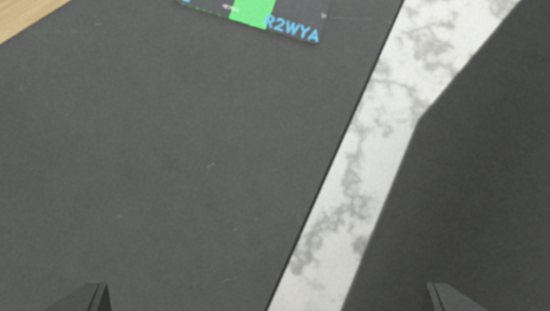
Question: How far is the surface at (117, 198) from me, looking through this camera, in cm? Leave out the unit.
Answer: 31.5

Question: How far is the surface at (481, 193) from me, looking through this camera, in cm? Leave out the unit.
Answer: 57.6

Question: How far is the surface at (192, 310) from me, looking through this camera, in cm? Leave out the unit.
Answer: 30.1

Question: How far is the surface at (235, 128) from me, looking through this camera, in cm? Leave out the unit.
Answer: 33.4

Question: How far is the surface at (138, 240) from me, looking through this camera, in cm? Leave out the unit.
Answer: 30.9

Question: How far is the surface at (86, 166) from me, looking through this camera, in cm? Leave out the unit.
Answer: 31.9

